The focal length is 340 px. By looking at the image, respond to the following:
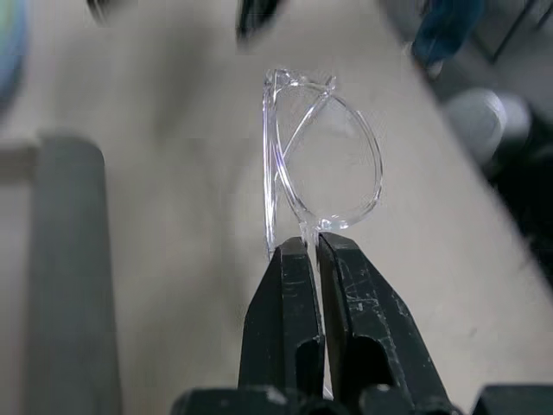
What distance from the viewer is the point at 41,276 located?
129mm

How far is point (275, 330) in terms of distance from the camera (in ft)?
0.209

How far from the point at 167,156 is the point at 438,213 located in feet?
0.437

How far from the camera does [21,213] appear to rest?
142 mm

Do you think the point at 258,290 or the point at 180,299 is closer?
the point at 258,290

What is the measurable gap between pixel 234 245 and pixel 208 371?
0.051 m

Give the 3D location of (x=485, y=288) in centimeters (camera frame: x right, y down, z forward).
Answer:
(9.1, 3.5, 14.9)

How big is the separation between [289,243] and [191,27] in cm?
17.4

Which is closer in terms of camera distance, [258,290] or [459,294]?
[258,290]

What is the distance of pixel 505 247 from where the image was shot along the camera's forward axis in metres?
0.157

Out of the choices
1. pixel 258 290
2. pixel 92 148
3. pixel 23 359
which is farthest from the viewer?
pixel 92 148

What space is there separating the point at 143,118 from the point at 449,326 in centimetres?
17.3

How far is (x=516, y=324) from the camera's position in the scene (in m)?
0.143

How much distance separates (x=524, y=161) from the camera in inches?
11.54

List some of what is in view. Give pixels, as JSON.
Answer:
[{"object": "clear glasses", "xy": [328, 163]}]

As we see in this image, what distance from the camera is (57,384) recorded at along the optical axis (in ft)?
0.381

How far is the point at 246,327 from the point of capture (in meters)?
0.065

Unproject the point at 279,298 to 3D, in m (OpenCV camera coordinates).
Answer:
(0.000, 0.018, 0.070)
